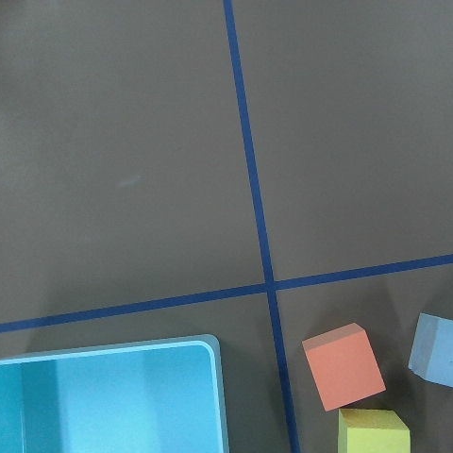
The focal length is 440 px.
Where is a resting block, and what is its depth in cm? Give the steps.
Position in the image: (367, 431)
Edge pixels: (339, 430), (409, 430)
Size in the image = 409 - 339 = 70 px
Actual size: about 6.8 cm
Distance from the camera = focal length * actual size / size in the image = 440 * 6.8 / 70 = 42.7 cm
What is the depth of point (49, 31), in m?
0.52
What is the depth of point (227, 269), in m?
0.49
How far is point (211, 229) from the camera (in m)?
0.49
